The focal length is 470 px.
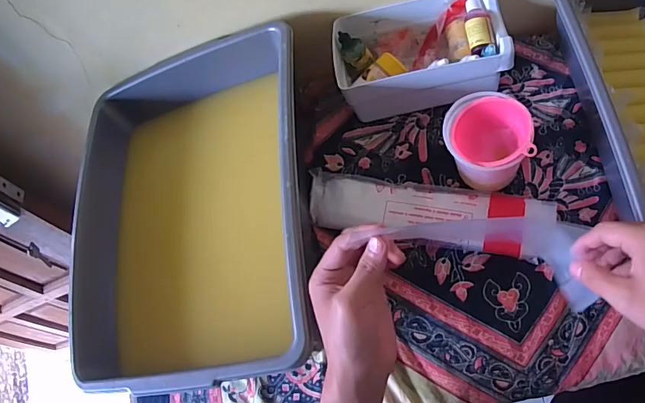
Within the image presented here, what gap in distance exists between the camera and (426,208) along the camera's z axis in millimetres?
482

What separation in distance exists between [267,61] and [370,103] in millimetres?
139

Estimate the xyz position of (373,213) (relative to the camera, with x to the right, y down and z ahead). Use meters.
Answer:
(0.056, 0.013, 0.501)

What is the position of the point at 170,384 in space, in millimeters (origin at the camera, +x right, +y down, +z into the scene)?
(-152, 159, 394)

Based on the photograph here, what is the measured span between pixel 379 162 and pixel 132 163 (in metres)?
0.35

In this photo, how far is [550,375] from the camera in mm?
398

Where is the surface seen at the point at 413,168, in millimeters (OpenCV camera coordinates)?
(104, -38, 532)

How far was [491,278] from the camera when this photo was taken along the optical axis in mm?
458

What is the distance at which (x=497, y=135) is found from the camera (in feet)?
1.49

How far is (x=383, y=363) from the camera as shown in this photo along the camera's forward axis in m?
0.36

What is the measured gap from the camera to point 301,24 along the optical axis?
551 millimetres

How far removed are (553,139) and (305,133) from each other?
0.30 meters

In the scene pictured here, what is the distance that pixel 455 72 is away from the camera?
19.17 inches

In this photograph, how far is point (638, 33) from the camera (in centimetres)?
46.5

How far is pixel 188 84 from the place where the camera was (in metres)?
0.58

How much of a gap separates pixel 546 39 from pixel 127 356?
656 mm
